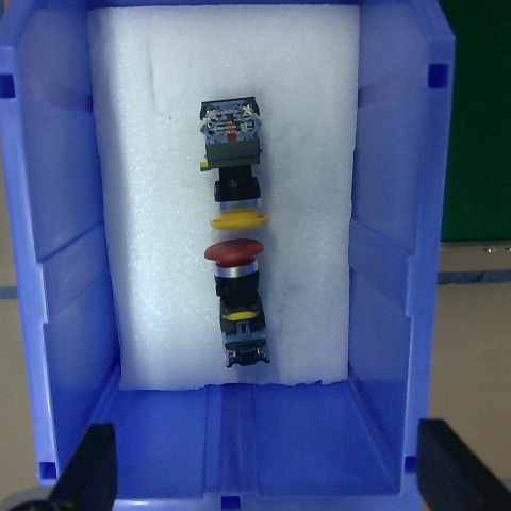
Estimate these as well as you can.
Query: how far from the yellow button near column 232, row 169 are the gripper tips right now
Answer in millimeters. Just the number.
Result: 181
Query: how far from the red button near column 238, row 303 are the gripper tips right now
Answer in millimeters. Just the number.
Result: 156
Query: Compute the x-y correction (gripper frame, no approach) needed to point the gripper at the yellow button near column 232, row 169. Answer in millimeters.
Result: left by 9 / up by 94
